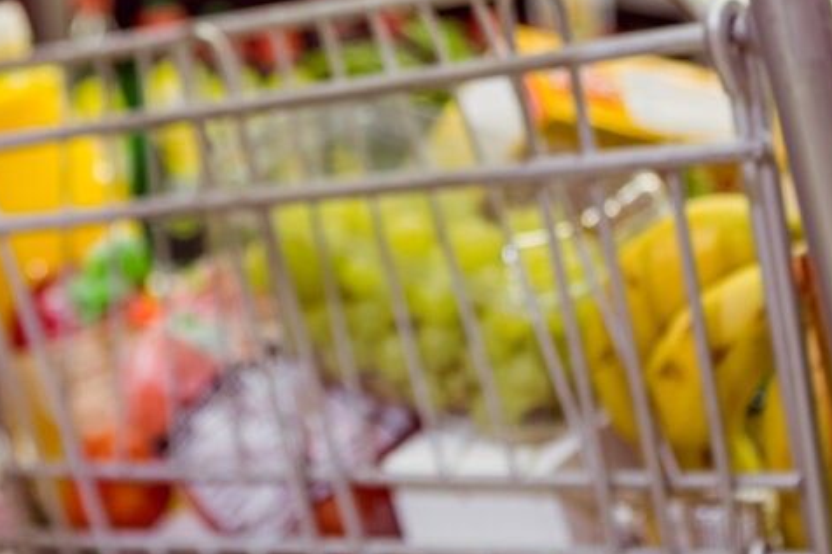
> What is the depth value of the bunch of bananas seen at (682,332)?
58.4 in
